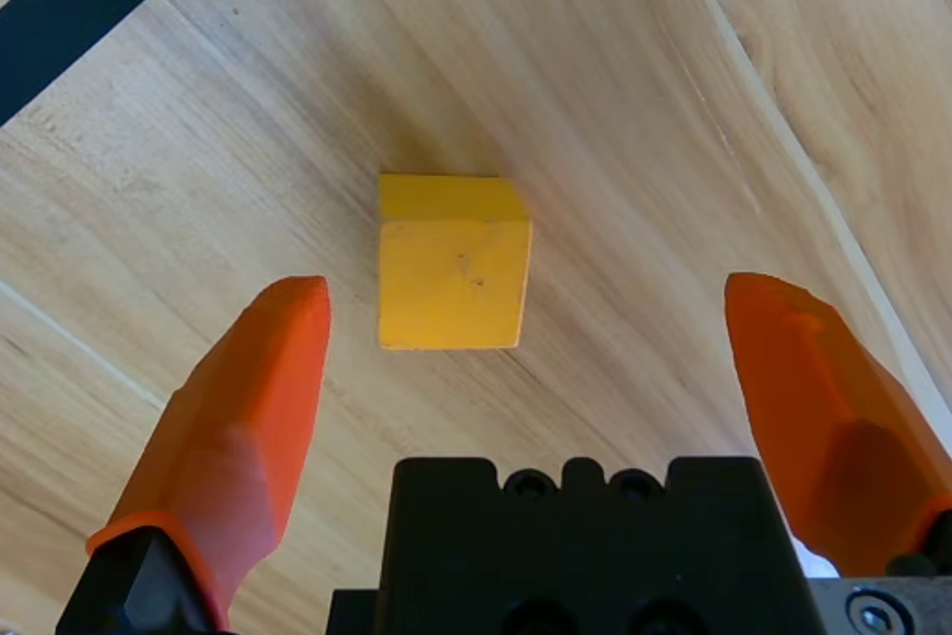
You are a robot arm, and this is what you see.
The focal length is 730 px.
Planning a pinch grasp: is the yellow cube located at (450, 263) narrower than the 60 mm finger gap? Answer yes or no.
Yes
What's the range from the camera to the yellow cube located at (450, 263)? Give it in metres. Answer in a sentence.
In this image, the depth of the yellow cube located at (450, 263) is roughly 0.192 m.
